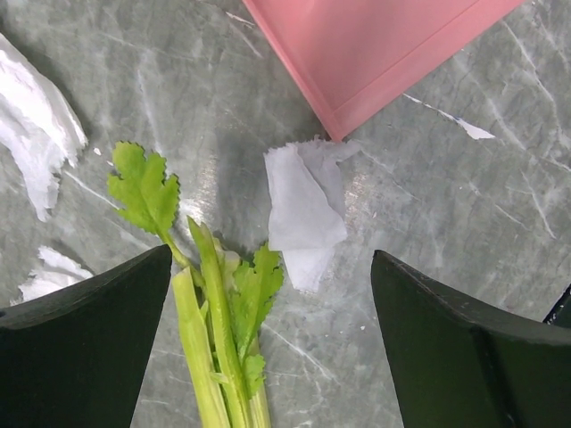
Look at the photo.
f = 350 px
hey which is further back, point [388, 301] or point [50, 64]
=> It's point [50, 64].
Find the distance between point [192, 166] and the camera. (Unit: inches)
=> The depth is 8.4 inches.
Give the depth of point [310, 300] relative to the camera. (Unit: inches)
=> Approximately 9.4 inches.
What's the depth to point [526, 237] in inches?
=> About 9.0 inches from the camera.
